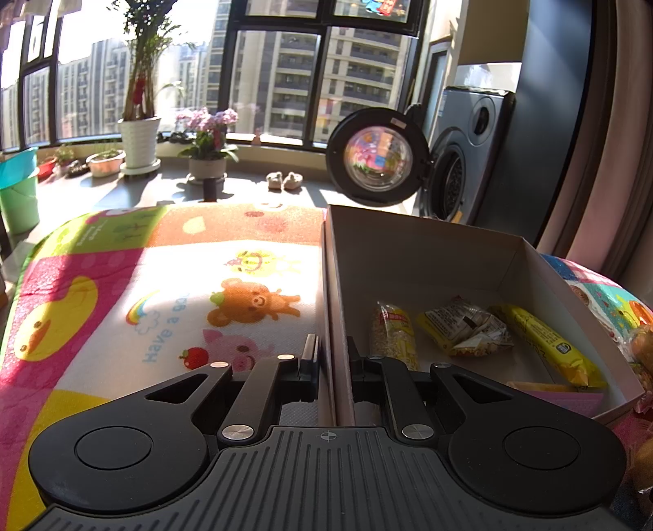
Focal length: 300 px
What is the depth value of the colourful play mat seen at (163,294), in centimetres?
roughly 22.9 cm

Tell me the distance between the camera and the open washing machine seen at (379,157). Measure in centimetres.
roughly 146.2 cm

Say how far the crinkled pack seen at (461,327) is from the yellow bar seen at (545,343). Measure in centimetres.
roughly 7.0 cm

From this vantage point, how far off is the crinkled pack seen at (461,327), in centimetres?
roughly 20.7 cm

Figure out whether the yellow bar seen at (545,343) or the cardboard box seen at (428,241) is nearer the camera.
the yellow bar

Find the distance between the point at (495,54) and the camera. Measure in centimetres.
roughly 100.1 cm

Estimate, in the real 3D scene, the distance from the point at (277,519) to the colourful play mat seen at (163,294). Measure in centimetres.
roughly 23.2 cm

